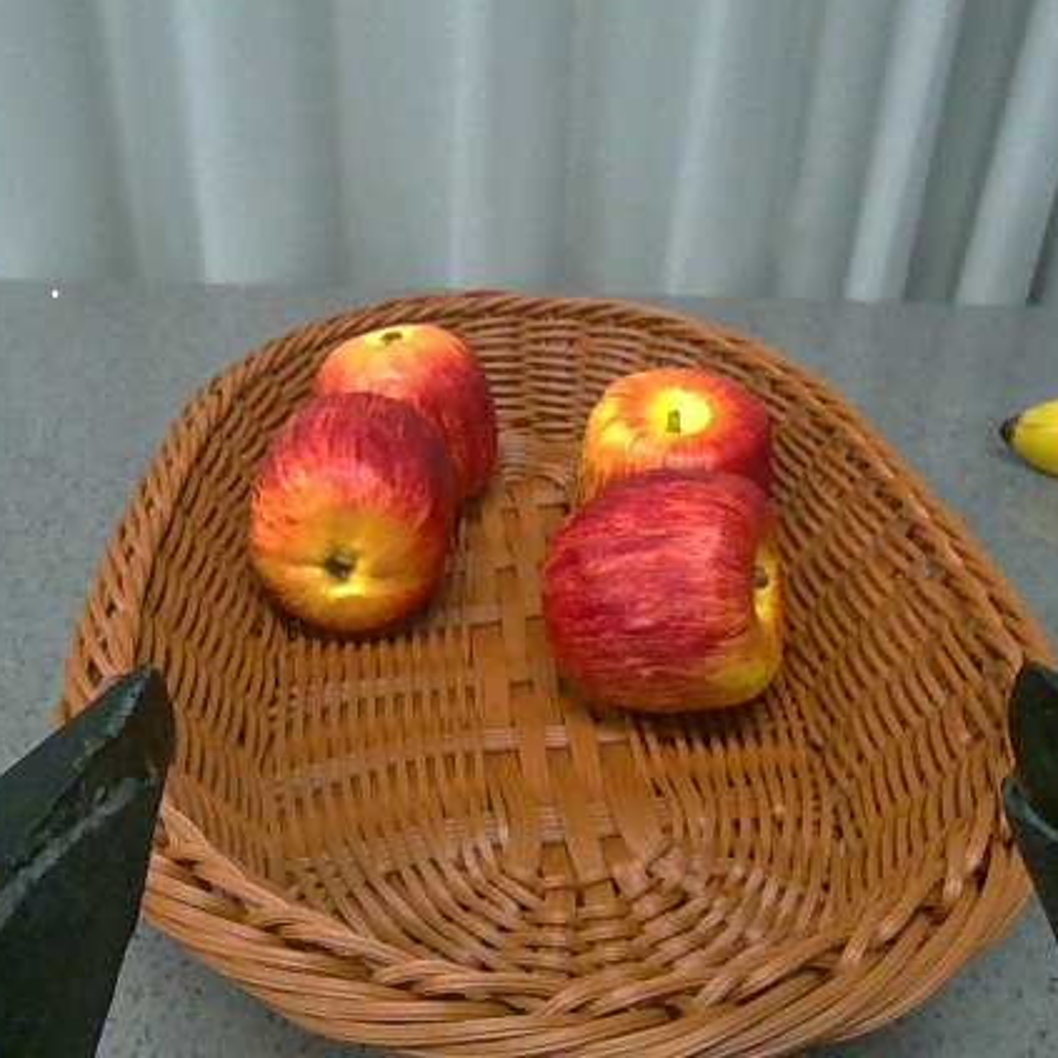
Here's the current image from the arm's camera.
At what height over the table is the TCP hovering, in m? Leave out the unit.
0.150
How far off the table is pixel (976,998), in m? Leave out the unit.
0.000
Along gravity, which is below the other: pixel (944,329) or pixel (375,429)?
pixel (944,329)
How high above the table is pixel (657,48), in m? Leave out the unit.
0.147
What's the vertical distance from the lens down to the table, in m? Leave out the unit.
0.219
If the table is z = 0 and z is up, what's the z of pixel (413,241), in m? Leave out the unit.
0.024
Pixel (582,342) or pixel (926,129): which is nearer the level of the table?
pixel (582,342)
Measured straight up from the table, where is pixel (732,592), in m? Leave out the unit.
0.067
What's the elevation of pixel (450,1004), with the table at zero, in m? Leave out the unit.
0.065
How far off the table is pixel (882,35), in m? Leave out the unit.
0.158
